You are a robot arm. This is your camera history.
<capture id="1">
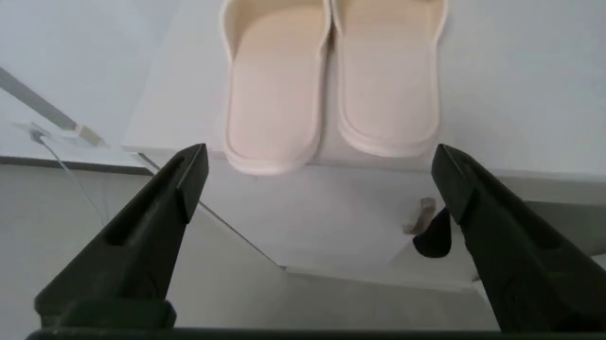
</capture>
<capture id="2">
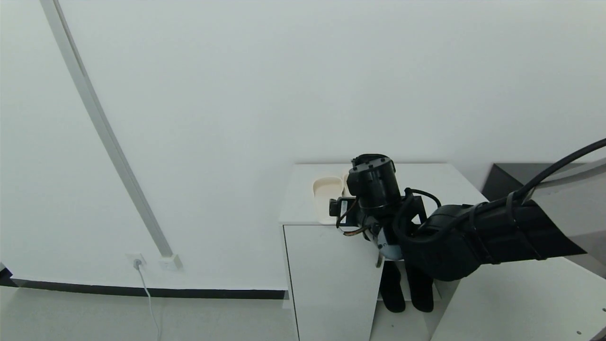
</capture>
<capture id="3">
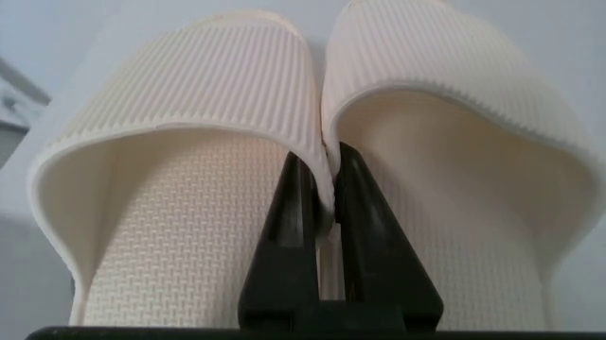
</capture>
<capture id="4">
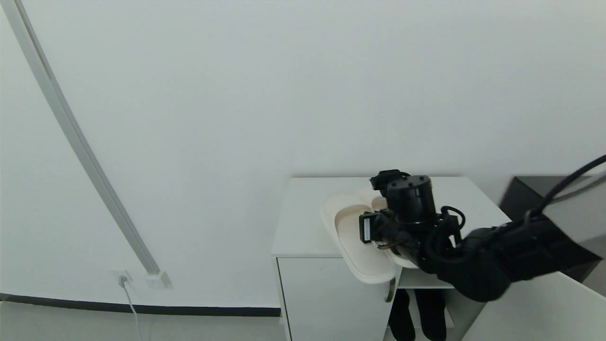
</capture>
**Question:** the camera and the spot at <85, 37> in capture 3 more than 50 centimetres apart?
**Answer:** no

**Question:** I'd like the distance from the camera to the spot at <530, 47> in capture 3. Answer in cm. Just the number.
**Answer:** 21.8

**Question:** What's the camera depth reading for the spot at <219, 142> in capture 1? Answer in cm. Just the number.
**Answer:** 26.4

